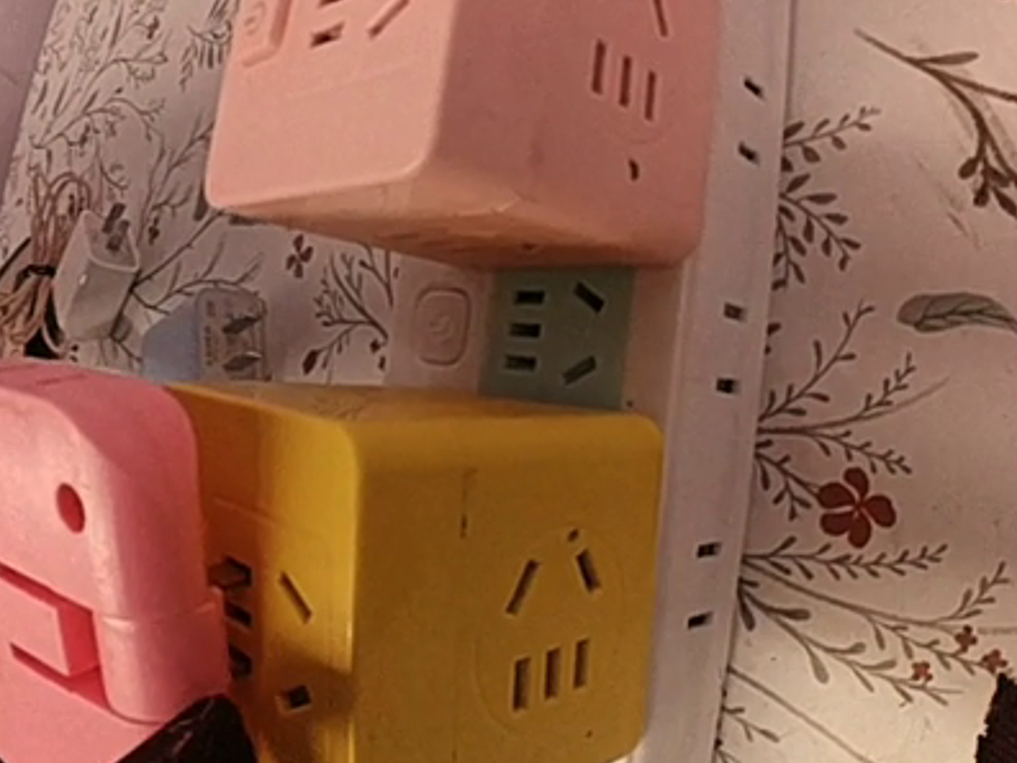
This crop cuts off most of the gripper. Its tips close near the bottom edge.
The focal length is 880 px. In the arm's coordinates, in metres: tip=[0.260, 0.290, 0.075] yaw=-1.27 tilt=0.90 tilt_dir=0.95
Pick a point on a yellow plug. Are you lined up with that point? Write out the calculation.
Yellow plug: at (435, 558)
Going straight down, the gripper lands at: (846, 657)
Error right in the picture: about -0.017 m
Error up in the picture: about 0.023 m
Picture right, in the arm's axes = (cos(yaw), sin(yaw)) = (cos(-1.27), sin(-1.27)) = (0.296, -0.955)
Picture up, in the arm's axes = (-sin(yaw), cos(yaw)) = (0.955, 0.296)
Move = error right * picture right + error up * picture up = -0.017 * (0.296, -0.955) + 0.023 * (0.955, 0.296) = (0.017, 0.023) m
Goal = tip + move = (0.260, 0.290) + (0.017, 0.023) = (0.277, 0.313) m
Length of the move = sqrt(0.017^2 + 0.023^2) = 0.029 m
Lined up (within 0.02 m)? 0.029 >= 0.02, so no
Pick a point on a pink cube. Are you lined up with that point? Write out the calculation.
Pink cube: at (476, 62)
Going straight down, the gripper lands at: (846, 657)
Error right in the picture: about -0.006 m
Error up in the picture: about 0.081 m
Picture right, in the arm's axes = (cos(yaw), sin(yaw)) = (cos(-1.27), sin(-1.27)) = (0.296, -0.955)
Picture up, in the arm's axes = (-sin(yaw), cos(yaw)) = (0.955, 0.296)
Move = error right * picture right + error up * picture up = -0.006 * (0.296, -0.955) + 0.081 * (0.955, 0.296) = (0.076, 0.030) m
Goal = tip + move = (0.260, 0.290) + (0.076, 0.030) = (0.336, 0.320) m
Length of the move = sqrt(0.076^2 + 0.030^2) = 0.082 m
Lined up (within 0.02 m)? 0.082 >= 0.02, so no
